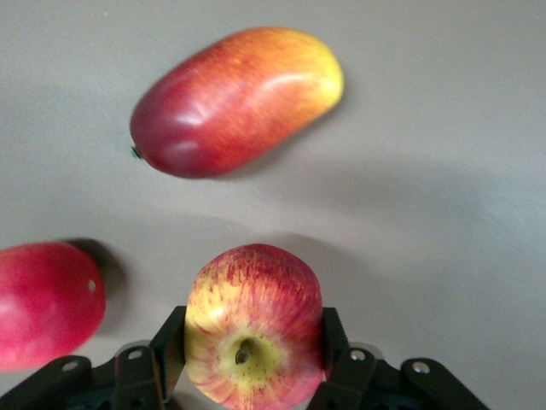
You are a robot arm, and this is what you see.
Q1. Please tell me how long the red-and-yellow mango is. Answer in centimetres.
A1. 11.5 cm.

Q2. What's the distance from my viewpoint to the plain pinkish-red round fruit, in centimetres?
A2. 18.1 cm.

Q3. In the real world, how wide is the red-and-yellow mango, in centimetres?
A3. 6.2 cm.

Q4. What's the distance from my viewpoint to the red-and-yellow mango, in centimetres?
A4. 16.3 cm.

Q5. Between the plain pinkish-red round fruit at column 43, row 302 and the red-and-yellow mango at column 235, row 97, what's the distance, in centimetres?
A5. 15.4 cm.

